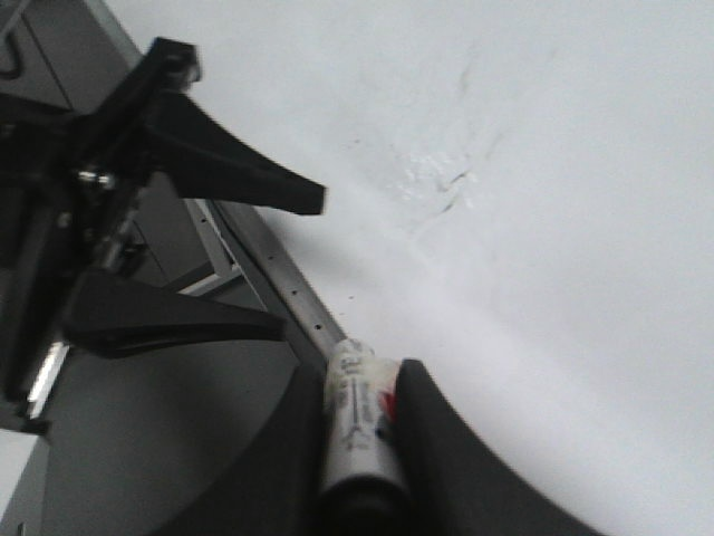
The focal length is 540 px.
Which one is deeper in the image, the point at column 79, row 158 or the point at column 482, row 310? The point at column 482, row 310
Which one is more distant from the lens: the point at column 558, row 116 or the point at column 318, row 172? The point at column 318, row 172
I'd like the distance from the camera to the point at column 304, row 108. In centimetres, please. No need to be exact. 36 centimetres
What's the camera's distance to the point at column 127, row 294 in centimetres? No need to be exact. 19 centimetres
